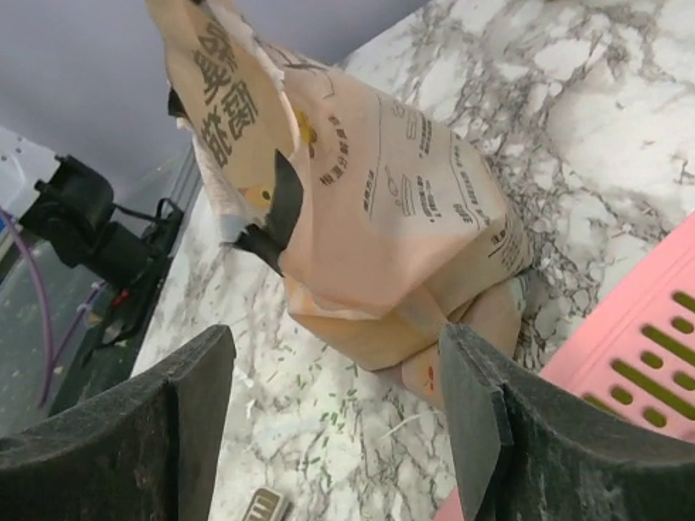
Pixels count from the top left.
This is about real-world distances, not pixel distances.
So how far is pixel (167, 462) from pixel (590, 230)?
276 millimeters
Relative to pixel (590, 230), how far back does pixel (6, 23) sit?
450 millimeters
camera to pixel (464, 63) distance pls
514 millimeters
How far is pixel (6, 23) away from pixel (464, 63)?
636 millimeters
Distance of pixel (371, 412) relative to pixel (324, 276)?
162 millimeters
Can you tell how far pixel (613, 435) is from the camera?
71 millimeters
